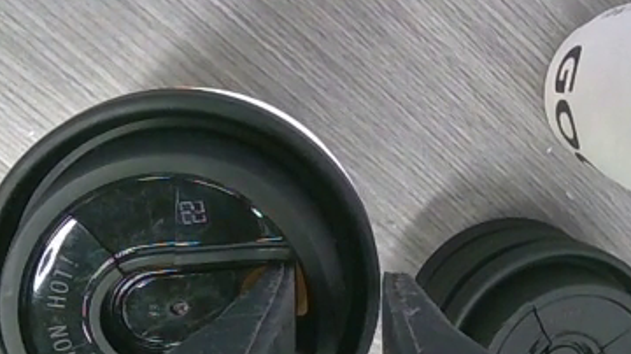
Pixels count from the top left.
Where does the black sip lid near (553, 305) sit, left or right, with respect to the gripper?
right
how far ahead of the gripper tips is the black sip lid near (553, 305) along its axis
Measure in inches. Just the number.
1.5
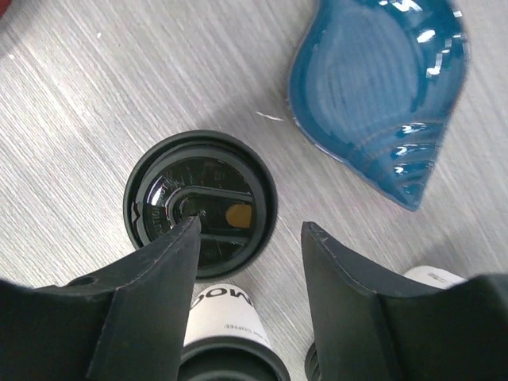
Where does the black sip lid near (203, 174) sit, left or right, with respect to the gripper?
left
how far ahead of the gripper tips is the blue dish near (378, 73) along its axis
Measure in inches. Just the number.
6.8
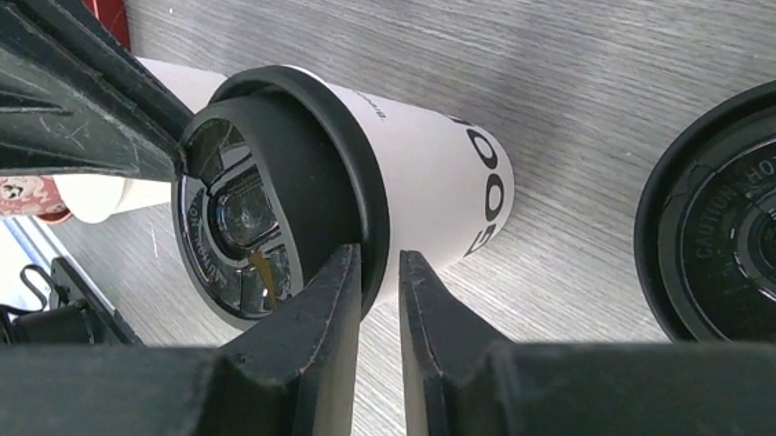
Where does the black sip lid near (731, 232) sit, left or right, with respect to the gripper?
right
